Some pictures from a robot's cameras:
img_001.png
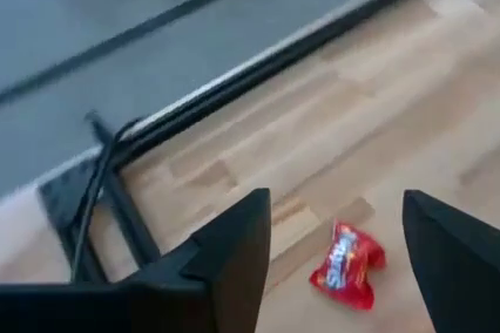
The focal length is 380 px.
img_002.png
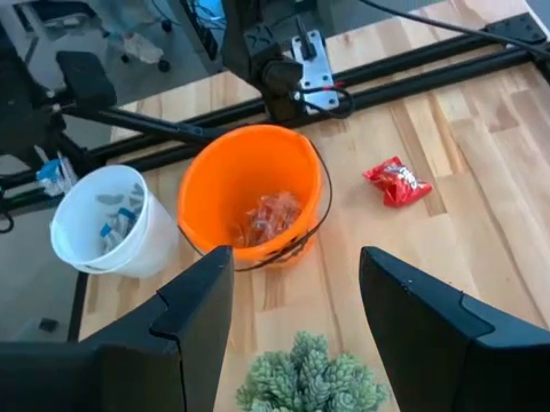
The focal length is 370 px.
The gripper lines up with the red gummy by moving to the right.
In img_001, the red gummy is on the right.
